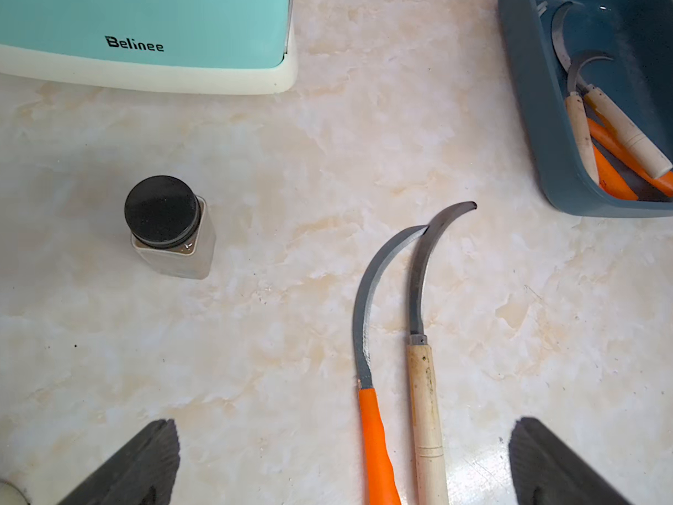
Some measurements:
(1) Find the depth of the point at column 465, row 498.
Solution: 32.9cm
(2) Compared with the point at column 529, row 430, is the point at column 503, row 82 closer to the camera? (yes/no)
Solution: No
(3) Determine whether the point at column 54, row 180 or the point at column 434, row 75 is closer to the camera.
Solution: The point at column 54, row 180
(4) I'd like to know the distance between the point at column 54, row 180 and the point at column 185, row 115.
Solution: 12.2cm
